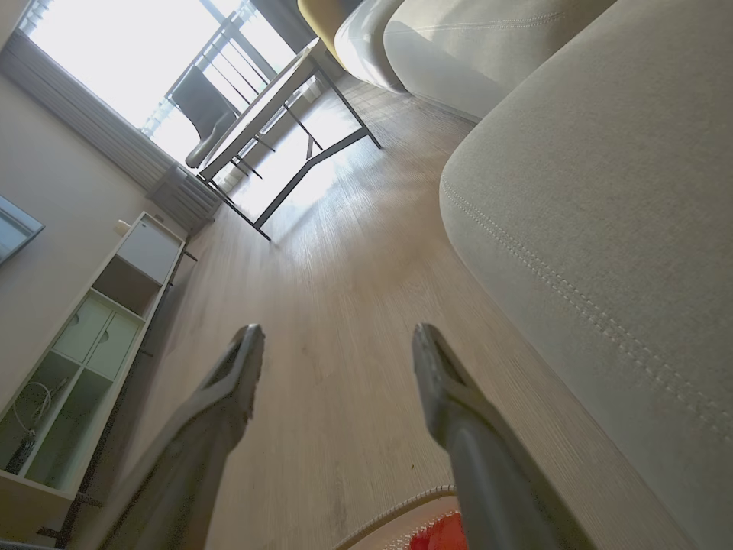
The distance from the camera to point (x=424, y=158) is 1246 mm.
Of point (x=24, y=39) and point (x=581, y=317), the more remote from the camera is point (x=24, y=39).
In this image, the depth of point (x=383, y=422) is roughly 727 mm.
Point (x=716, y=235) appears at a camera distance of 208 mm.
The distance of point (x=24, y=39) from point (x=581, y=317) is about 4098 mm.
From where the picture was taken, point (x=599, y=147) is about 298 mm away.
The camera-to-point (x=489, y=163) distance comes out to 404 mm.
